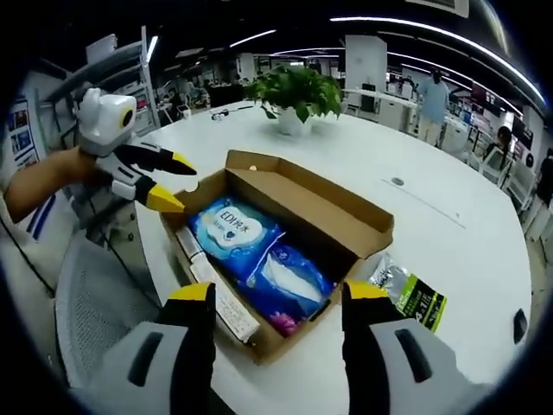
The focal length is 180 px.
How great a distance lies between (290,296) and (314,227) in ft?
0.288

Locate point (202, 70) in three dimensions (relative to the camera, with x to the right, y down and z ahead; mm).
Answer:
(-2654, -4737, 4759)

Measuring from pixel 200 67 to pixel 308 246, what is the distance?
717.0 cm

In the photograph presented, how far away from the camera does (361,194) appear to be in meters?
0.397

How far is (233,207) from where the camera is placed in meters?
0.337

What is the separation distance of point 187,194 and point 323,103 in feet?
1.826

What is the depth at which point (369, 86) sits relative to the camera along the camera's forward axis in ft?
12.390

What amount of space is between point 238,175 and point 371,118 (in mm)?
4303

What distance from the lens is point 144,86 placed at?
4.077 ft

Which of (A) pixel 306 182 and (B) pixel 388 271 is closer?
(B) pixel 388 271

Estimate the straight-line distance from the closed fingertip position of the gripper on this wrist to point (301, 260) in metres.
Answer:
0.104

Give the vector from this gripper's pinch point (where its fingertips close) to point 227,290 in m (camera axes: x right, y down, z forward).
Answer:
(-0.068, 0.043, 0.057)

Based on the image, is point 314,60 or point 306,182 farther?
point 314,60

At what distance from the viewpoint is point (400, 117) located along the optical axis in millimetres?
2190

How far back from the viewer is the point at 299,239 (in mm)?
247

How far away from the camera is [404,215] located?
33.4 cm

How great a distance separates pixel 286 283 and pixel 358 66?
599.1cm

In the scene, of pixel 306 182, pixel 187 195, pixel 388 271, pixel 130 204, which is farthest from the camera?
pixel 130 204

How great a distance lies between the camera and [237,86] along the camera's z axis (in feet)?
8.513

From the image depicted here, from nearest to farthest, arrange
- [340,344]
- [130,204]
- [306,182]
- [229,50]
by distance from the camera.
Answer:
[340,344], [306,182], [130,204], [229,50]

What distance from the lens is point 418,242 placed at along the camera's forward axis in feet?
0.909

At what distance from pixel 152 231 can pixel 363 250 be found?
0.419 meters

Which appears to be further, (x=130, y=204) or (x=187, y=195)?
(x=130, y=204)

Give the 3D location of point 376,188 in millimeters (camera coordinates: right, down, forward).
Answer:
(252, -41, 415)

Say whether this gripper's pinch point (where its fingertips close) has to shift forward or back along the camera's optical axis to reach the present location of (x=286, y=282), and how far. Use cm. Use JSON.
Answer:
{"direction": "forward", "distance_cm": 7.2}

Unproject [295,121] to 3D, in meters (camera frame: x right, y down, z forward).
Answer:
(0.071, -0.320, 0.653)

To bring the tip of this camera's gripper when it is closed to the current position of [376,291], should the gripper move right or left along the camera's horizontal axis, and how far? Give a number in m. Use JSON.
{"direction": "right", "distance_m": 0.040}
